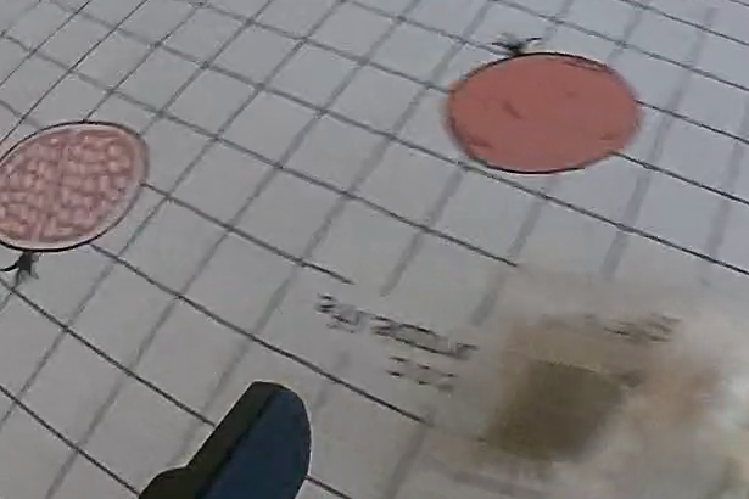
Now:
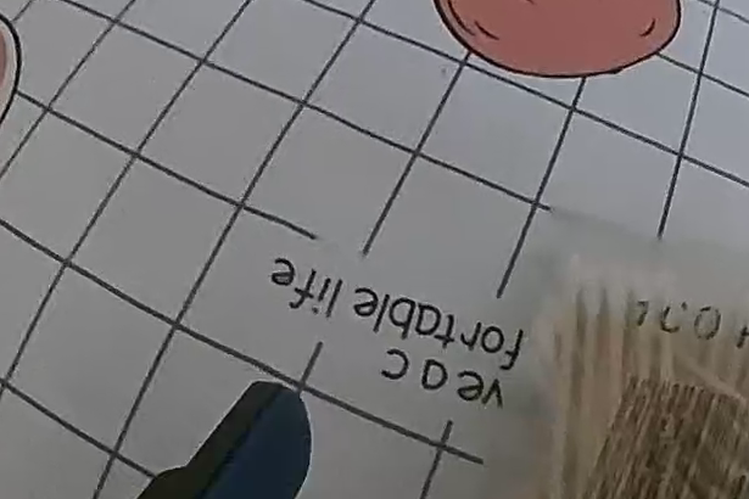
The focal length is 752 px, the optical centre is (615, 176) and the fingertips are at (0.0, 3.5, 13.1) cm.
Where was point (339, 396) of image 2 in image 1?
[360, 387]
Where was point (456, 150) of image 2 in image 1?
[455, 226]
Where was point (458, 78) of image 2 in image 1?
[461, 177]
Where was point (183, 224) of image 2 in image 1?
[260, 273]
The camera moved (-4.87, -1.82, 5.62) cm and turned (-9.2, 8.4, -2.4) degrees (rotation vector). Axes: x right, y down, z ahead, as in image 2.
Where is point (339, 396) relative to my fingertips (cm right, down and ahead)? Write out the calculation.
Same point in image 1: (360, 387)
Lens distortion: significant, but it mostly cancels in the depth
With the camera's turn undone = (360, 387) rotated by (9.2, -8.4, 2.4) degrees = (233, 257)
Shift in y = 257 - 396 = -139 px
Pixels from centre = 257 - 176 = 81 px
Depth = (focal length * move down - pixels from centre * move ahead) / shift = (752 * (-1.82) - 81 * 5.62) / (-139) = (-1368.64 - 455.22) / (-139) = -1823.86 / (-139) = 13.1 cm
Right of the camera ≈ -5.2 cm
Down from the camera ≈ 4.1 cm
Offset = (right, down, depth) - fingertips = (-5.2, 4.1, 13.1) - (0.0, 3.5, 13.1) = (-5.2, 0.6, 0.0) cm
Would the fingertips close on that exact spot? no
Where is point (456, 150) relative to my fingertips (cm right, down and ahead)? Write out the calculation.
Same point in image 1: (455, 226)
Lens distortion: small
With the camera's turn undone = (455, 226) rotated by (9.2, -8.4, 2.4) degrees = (335, 95)
Shift in x = 335 - 456 = -121 px
Pixels from centre = 335 - 615 = -280 px
Depth = (focal length * move right - pixels from centre * move ahead) / shift = (752 * (-4.87) - (-280) * 5.62) / (-121) = (-3662.24 - (-1573.6)) / (-121) = -2088.64 / (-121) = 17.3 cm
Right of the camera = (x - centre x) * depth / focal length = (456 - 615) * 17.3 / 752 = -3.7 cm
Down from the camera = (y - centre y) * depth / focal length = (150 - 176) * 17.3 / 752 = -0.6 cm
Offset = (right, down, depth) - fingertips = (-3.7, -0.6, 17.3) - (0.0, 3.5, 13.1) = (-3.7, -4.1, 4.2) cm
Would the fingertips close on that exact spot? no
